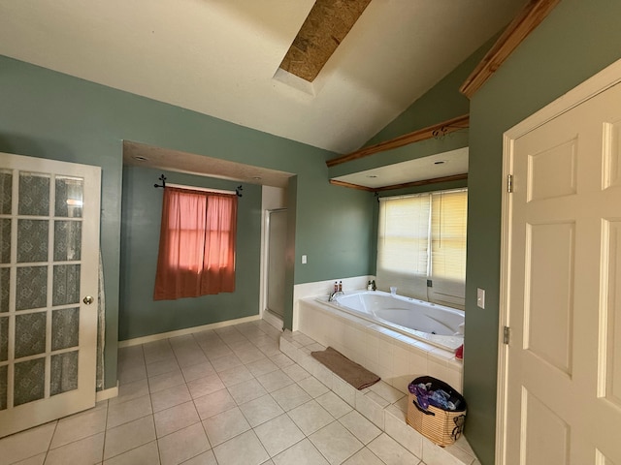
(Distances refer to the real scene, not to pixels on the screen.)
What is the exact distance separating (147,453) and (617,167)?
9.18 ft

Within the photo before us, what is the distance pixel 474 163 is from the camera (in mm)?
1570

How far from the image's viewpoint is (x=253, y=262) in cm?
402

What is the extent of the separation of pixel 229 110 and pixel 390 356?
2.87 m

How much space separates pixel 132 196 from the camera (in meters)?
3.04

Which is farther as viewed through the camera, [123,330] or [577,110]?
[123,330]

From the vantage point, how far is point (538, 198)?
3.59ft

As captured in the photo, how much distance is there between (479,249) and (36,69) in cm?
342

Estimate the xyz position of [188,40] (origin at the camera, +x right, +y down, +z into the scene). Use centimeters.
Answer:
(-92, -146, 182)

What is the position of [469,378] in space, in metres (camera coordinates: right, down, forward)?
(1.05, 0.97, 1.59)

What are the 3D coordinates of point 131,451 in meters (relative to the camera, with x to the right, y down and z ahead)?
(-1.20, 1.47, 1.61)

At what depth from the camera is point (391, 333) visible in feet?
7.45

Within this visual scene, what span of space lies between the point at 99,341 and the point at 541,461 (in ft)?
9.72

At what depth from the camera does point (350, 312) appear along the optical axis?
2791mm

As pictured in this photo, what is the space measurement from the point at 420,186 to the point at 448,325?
6.16 feet

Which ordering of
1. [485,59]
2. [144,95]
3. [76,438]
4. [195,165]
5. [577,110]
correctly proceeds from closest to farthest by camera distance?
[577,110] → [485,59] → [76,438] → [144,95] → [195,165]

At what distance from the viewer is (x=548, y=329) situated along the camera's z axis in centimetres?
101

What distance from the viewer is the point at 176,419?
74.6 inches

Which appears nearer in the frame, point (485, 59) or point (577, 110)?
point (577, 110)

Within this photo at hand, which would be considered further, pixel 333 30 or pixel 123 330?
pixel 123 330

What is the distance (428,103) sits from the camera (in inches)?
112

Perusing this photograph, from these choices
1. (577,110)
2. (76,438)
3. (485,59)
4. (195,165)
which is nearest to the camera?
(577,110)

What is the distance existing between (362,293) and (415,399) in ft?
6.62
